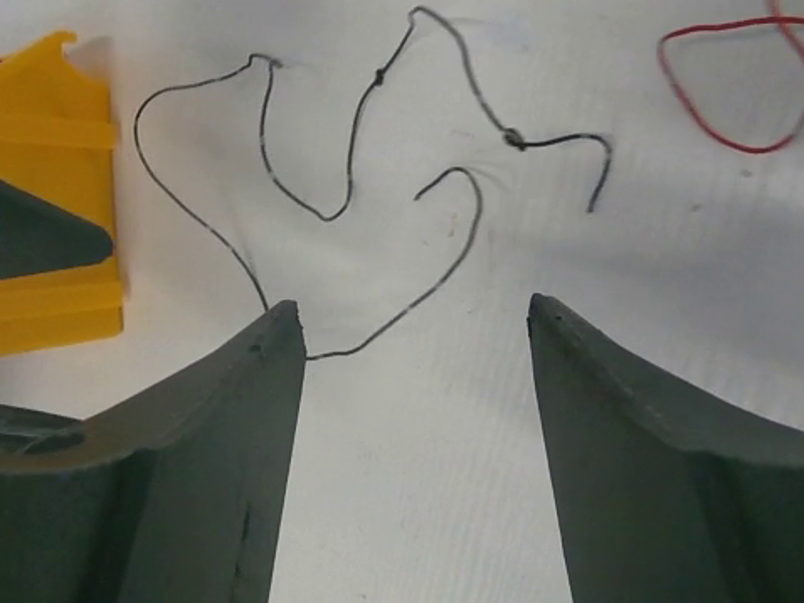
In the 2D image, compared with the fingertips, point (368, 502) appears lower.
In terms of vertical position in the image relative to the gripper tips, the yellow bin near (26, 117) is further up.
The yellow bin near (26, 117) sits 0.277 metres from the gripper's fingertips.
